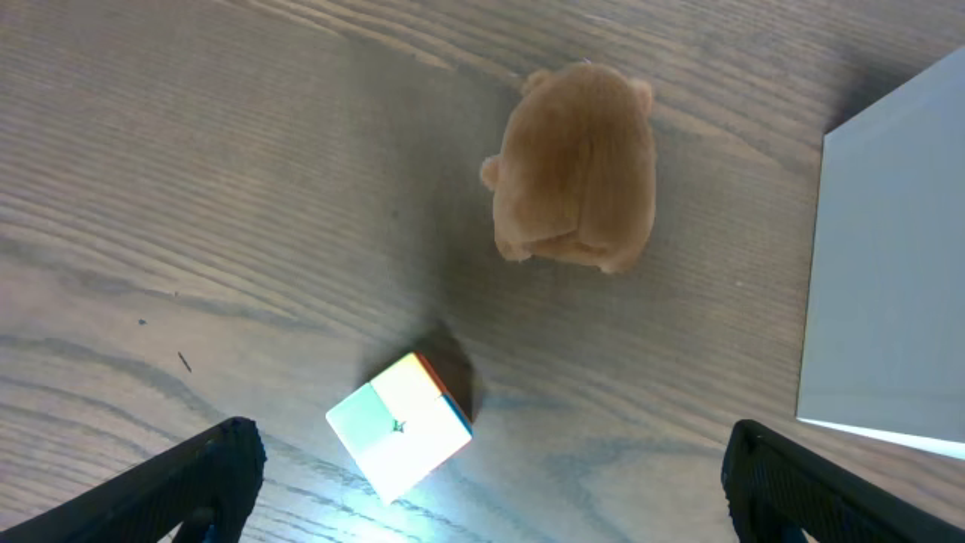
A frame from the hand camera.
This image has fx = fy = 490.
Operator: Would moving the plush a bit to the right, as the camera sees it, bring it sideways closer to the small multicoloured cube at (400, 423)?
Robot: no
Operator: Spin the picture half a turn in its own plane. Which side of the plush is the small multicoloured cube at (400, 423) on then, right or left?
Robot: right
